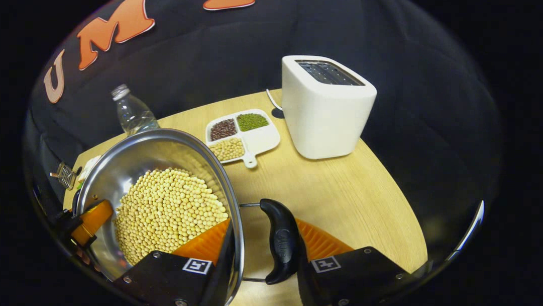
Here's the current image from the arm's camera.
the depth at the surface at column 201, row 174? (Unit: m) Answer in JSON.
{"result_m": 0.189}
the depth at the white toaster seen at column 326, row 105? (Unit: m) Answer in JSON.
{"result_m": 0.195}
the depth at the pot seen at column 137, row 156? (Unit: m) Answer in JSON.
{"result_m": 0.174}
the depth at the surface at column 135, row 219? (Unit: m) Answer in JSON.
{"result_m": 0.145}
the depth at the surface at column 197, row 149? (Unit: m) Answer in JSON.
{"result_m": 0.152}
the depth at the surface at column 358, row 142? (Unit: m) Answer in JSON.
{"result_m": 0.318}
